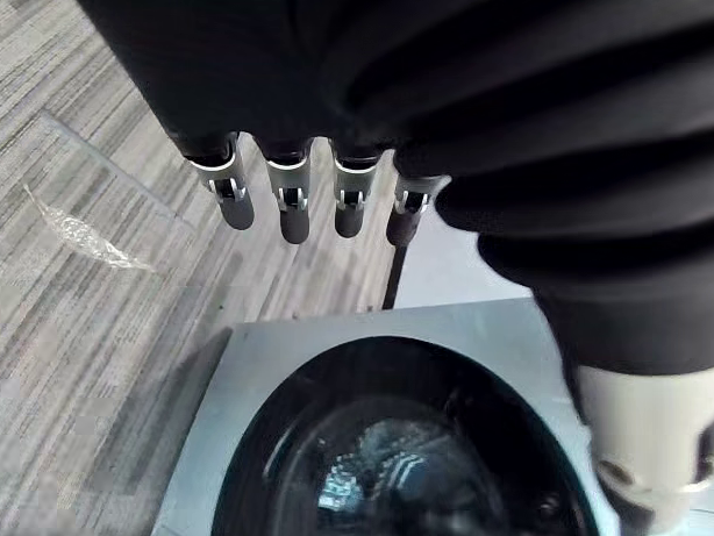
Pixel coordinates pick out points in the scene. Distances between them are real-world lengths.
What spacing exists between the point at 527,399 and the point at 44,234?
0.747 metres

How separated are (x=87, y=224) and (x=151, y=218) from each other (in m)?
0.106

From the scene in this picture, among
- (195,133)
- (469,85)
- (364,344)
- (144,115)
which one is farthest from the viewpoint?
(144,115)

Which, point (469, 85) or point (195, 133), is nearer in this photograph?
point (469, 85)

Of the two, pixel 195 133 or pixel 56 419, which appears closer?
pixel 195 133

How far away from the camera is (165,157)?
2.453 feet

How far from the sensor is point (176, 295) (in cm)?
71.0

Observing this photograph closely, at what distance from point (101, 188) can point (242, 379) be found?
43.7 centimetres

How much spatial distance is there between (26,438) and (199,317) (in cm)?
31.3

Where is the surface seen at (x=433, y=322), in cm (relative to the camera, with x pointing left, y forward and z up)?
(-10.4, 47.4, -7.5)

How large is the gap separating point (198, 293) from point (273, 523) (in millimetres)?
462

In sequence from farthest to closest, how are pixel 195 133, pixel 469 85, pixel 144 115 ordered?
pixel 144 115
pixel 195 133
pixel 469 85

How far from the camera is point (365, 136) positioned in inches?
2.68

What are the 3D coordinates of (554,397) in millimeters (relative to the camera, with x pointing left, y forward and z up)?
(-200, 348, -131)

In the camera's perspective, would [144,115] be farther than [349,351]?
Yes

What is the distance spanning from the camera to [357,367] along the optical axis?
504 mm

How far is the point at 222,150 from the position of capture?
0.113 meters

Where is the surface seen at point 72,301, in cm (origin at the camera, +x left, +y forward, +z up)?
(47.2, 58.7, -5.6)

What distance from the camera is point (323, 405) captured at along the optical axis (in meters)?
0.506

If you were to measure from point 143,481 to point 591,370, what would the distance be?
770 mm

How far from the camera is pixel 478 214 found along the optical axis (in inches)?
2.43

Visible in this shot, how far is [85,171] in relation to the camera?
0.640 meters

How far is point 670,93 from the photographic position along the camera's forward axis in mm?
36
